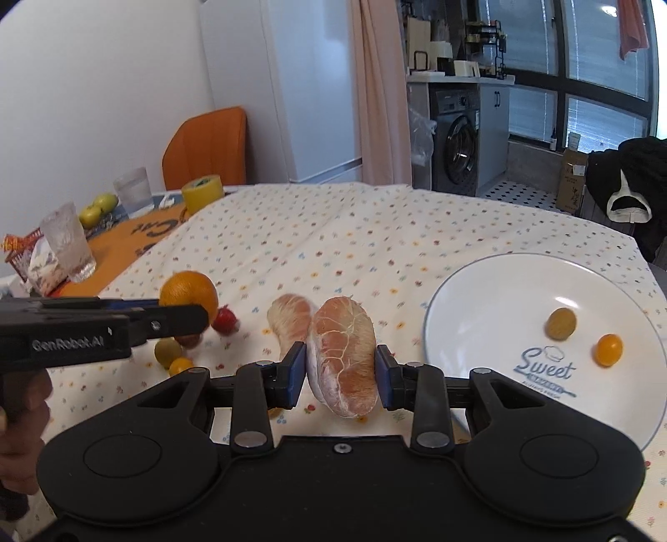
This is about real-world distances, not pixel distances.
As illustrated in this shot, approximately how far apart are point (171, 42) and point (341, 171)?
3.189 ft

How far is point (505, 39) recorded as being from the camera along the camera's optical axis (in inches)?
67.73

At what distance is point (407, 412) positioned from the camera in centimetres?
19.0

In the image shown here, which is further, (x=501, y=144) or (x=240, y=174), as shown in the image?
(x=501, y=144)

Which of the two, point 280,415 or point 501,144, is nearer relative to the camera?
point 280,415

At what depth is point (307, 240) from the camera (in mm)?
374

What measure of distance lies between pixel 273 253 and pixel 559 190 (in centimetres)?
234.1

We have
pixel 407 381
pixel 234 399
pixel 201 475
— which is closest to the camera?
pixel 201 475

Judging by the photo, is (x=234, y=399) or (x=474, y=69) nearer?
(x=234, y=399)

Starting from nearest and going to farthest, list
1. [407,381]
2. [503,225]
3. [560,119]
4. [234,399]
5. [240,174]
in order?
[234,399], [407,381], [503,225], [240,174], [560,119]

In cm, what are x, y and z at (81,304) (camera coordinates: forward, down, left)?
(15.4, 1.9, 17.7)

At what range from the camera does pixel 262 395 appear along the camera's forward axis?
0.077 metres

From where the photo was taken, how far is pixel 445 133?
1501mm

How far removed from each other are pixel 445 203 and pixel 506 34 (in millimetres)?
2617

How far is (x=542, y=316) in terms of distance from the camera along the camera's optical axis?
22.9 centimetres

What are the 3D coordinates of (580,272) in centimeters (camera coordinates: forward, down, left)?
(22.5, -0.3, -21.8)

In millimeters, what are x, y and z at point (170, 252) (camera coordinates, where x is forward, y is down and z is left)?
(396, -34, 248)

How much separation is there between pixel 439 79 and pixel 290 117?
2.995ft

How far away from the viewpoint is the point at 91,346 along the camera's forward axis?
0.098 metres

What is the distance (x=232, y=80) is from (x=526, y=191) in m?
2.289

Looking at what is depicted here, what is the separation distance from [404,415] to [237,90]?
1.205 metres

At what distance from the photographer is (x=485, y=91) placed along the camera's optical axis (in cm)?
167.6

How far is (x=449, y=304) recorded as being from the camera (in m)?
0.227
